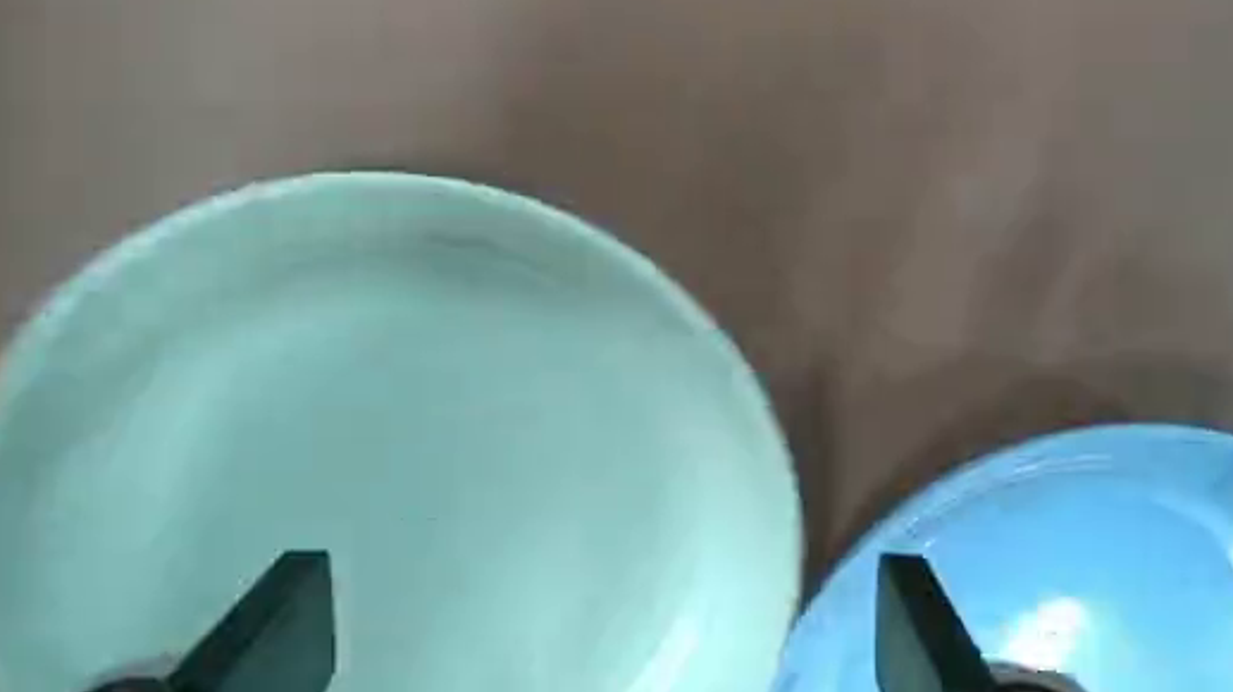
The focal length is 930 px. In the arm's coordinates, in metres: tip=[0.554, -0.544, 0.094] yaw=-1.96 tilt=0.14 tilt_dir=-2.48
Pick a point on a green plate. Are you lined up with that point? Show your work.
Green plate: at (425, 378)
Where the gripper would land: (592, 393)
Error right in the picture ~ -0.042 m
Error up in the picture ~ 0.005 m
Picture right, in the arm's axes = (cos(yaw), sin(yaw)) = (cos(-1.96), sin(-1.96)) = (-0.379, -0.925)
Picture up, in the arm's axes = (-sin(yaw), cos(yaw)) = (0.925, -0.379)
Move = error right * picture right + error up * picture up = -0.042 * (-0.379, -0.925) + 0.005 * (0.925, -0.379) = (0.021, 0.037) m
Target = tip + move = (0.554, -0.544) + (0.021, 0.037) = (0.575, -0.507) m
Length of the move = sqrt(0.021**2 + 0.037**2) = 0.043 m
Lined up (within 0.02 m)? 0.043 >= 0.02, so no
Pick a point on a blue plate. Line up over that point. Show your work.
Blue plate: at (1150, 561)
Where the gripper would land: (592, 393)
Error right in the picture ~ 0.158 m
Error up in the picture ~ -0.055 m
Picture right, in the arm's axes = (cos(yaw), sin(yaw)) = (cos(-1.96), sin(-1.96)) = (-0.379, -0.925)
Picture up, in the arm's axes = (-sin(yaw), cos(yaw)) = (0.925, -0.379)
Move = error right * picture right + error up * picture up = 0.158 * (-0.379, -0.925) + (-0.055) * (0.925, -0.379) = (-0.111, -0.125) m
Target = tip + move = (0.554, -0.544) + (-0.111, -0.125) = (0.443, -0.669) m
Length of the move = sqrt((-0.111)**2 + (-0.125)**2) = 0.167 m
Lined up before the move (within 0.02 m)? 0.167 >= 0.02, so no
